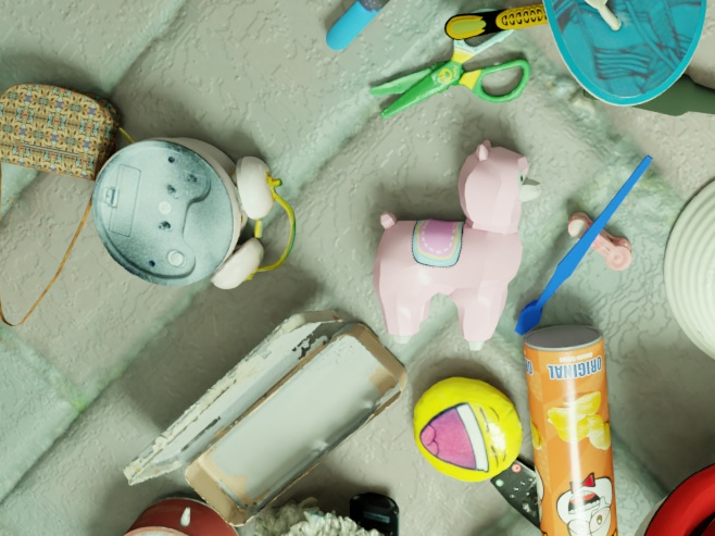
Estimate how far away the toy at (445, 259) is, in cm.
76.8
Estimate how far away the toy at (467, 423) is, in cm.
82.4
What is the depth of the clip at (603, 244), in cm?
76.5
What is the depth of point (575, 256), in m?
0.76
